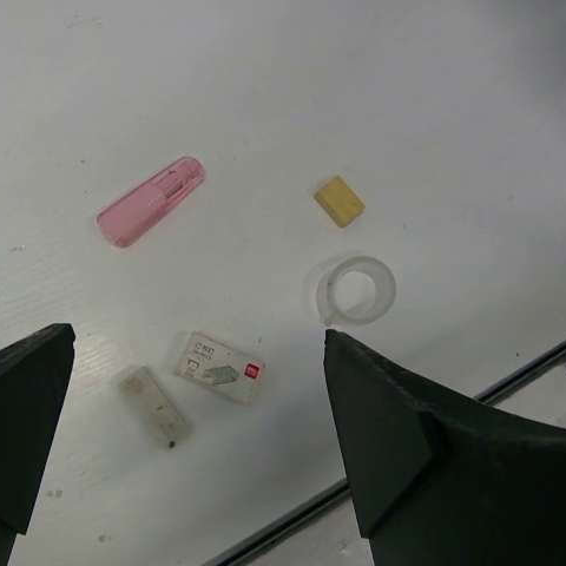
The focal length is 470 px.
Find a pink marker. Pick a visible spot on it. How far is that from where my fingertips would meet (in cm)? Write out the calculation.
Where the fingertips would meet: pixel (195, 339), depth ≈ 14.9 cm
Pink marker: pixel (139, 209), depth ≈ 31.5 cm
Forward = object depth - fingertip depth = 31.5 - 14.9 = 16.6 cm
Right of the fingertips ≈ -4.5 cm
Down from the fingertips ≈ -7.0 cm
Straight-line distance = sqrt(forward^2 + right^2 + down^2) = sqrt(16.6^2 + (-4.5)^2 + (-7.0)^2) = 18.6 cm
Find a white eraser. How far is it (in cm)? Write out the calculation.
Location: (216, 366)
Edges: (184, 352), (259, 385)
Size in the image = sqrt((259 - 184)^2 + (385 - 352)^2) = 82 px
Actual size ≈ 5.4 cm
Distance from the camera = focal length * actual size / size in the image = 470 * 5.4 / 82 = 31.0 cm
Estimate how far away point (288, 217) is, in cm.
34.3
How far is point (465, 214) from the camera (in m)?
0.36
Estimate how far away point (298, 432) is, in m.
0.32
